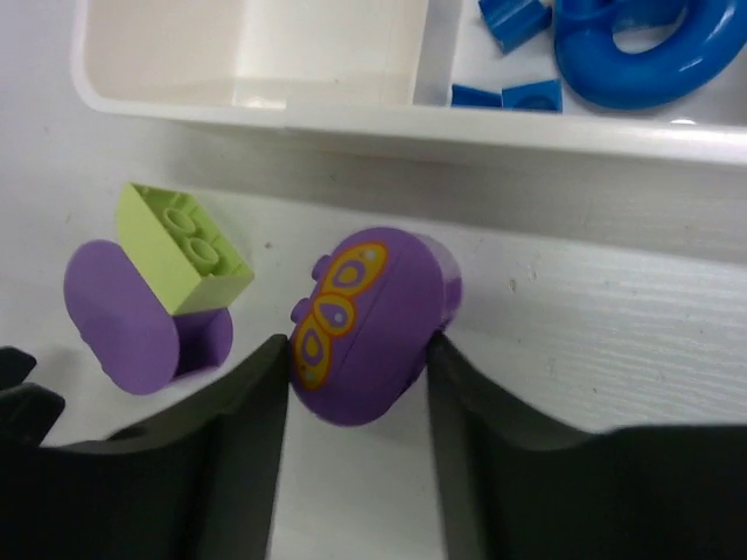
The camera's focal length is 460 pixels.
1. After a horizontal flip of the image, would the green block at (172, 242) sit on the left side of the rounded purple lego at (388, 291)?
No.
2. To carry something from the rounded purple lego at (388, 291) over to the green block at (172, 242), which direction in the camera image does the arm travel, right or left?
Left.
